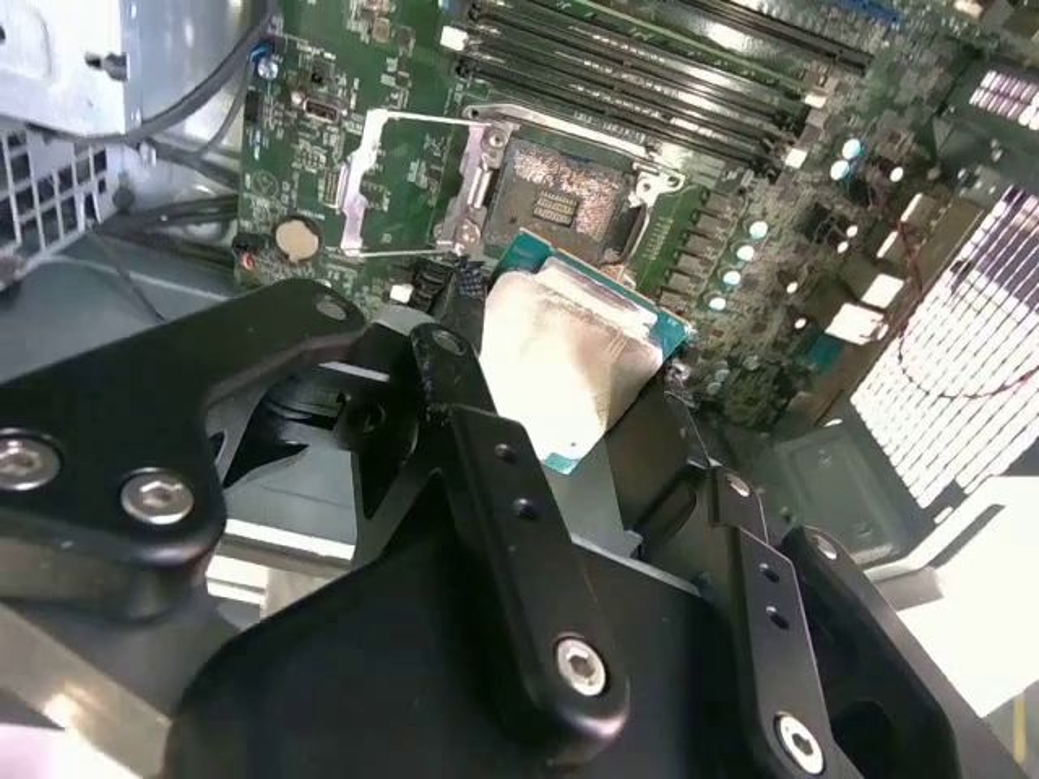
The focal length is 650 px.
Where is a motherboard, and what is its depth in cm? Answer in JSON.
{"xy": [734, 154], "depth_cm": 28.2}
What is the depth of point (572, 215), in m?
0.30
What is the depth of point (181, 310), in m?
0.31
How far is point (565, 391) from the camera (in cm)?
14.9
